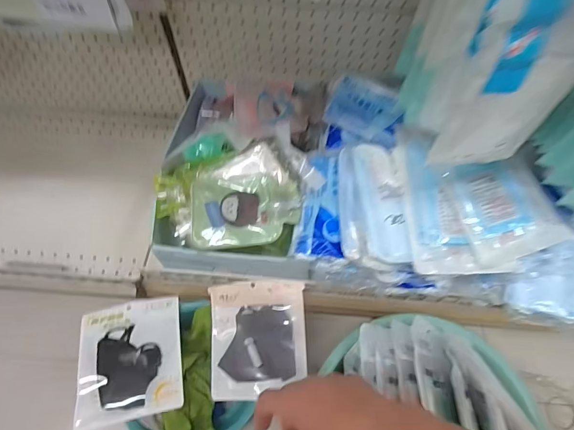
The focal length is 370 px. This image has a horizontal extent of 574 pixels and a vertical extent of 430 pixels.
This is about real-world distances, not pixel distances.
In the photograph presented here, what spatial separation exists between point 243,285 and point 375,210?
0.855ft

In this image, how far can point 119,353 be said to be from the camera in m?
0.626

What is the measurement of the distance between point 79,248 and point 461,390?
67.7cm

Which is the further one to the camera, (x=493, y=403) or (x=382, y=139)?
(x=382, y=139)

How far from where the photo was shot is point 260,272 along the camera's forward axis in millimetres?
622

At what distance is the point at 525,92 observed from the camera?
34.8cm

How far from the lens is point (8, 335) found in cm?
75.6

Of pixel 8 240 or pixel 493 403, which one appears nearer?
pixel 493 403

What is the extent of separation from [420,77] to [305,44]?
29.0 centimetres

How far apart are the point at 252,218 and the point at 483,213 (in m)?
0.343

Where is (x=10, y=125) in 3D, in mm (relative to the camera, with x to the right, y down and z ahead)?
(-616, -200, 842)

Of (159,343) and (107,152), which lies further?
(107,152)

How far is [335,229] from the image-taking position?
56.1cm

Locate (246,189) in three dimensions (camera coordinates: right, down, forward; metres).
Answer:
(-0.064, -0.042, 0.600)

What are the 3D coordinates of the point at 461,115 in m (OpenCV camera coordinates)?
(0.179, -0.102, 0.373)

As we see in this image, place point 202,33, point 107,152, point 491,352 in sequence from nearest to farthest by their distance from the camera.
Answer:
point 491,352, point 202,33, point 107,152

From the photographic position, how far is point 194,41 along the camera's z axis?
70.7 cm

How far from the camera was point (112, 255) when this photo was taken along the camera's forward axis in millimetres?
696

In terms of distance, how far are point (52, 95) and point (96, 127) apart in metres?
0.115

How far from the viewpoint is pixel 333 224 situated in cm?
56.3

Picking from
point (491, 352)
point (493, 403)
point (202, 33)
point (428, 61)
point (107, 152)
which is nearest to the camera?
point (428, 61)

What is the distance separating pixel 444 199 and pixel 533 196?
134 millimetres

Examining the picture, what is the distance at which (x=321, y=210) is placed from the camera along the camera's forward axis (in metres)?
0.576
